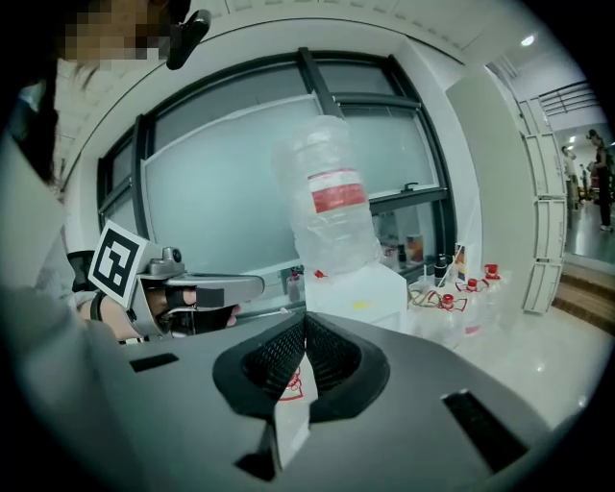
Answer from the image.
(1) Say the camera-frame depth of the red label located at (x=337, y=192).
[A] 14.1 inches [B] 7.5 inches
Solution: A
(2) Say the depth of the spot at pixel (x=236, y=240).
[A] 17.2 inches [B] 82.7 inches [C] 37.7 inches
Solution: C
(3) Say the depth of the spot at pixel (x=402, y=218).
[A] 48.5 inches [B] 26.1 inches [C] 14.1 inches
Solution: A
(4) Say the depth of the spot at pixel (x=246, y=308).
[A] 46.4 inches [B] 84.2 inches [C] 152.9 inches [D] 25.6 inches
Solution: A
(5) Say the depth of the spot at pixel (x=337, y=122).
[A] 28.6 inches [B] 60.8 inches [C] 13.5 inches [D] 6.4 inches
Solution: C
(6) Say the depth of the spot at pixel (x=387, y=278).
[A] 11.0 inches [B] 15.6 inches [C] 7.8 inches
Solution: B
